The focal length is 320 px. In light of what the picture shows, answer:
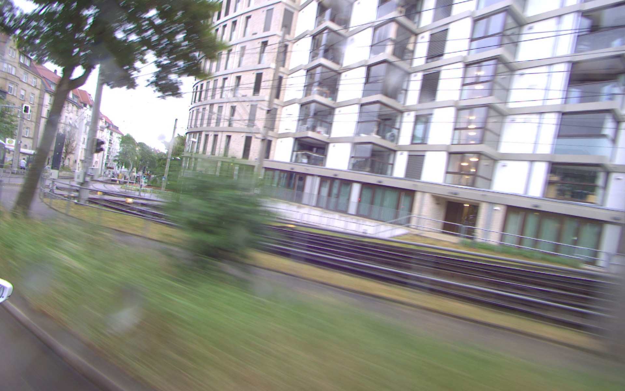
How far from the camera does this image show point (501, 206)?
62.6 ft

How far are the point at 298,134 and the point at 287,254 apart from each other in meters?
19.8

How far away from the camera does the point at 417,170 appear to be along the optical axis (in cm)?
2297

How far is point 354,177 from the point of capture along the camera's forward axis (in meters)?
23.5

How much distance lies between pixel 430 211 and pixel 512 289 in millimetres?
13974

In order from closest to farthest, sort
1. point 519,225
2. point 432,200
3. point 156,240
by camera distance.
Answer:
point 156,240
point 519,225
point 432,200

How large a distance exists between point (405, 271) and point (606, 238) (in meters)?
15.7

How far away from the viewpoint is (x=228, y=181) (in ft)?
11.6

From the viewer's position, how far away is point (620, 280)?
12.6ft

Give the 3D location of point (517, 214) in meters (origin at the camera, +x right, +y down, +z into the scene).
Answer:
(11.93, 0.57, 18.84)

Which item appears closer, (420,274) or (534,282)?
(420,274)

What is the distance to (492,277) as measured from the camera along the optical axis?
354 inches

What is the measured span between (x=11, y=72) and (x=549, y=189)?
8182 cm

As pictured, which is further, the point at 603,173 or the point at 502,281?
the point at 603,173

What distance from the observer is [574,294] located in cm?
836

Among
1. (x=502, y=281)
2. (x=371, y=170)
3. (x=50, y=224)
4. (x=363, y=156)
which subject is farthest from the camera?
(x=371, y=170)

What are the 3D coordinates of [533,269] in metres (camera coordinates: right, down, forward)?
(8.55, 2.43, 12.51)

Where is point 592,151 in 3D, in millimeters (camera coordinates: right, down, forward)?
(15260, -2776, 17589)

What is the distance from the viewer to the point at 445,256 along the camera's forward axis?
13.6 metres

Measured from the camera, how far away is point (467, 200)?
21297 mm

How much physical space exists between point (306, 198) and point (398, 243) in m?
11.1

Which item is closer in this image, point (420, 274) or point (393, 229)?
point (420, 274)

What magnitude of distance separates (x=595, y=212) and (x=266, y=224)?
67.7 ft
